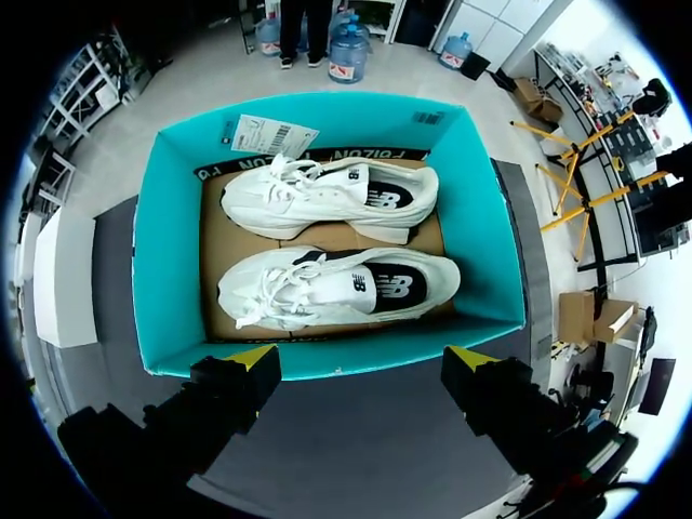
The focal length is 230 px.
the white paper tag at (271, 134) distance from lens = 0.245 m
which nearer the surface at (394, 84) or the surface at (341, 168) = the surface at (341, 168)
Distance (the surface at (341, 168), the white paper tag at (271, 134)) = 0.112 m
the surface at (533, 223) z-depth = 0.408 m
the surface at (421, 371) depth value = 0.325 m
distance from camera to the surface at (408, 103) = 0.221 m
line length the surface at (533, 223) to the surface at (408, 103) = 0.400 m
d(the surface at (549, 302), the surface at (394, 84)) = 1.781 m
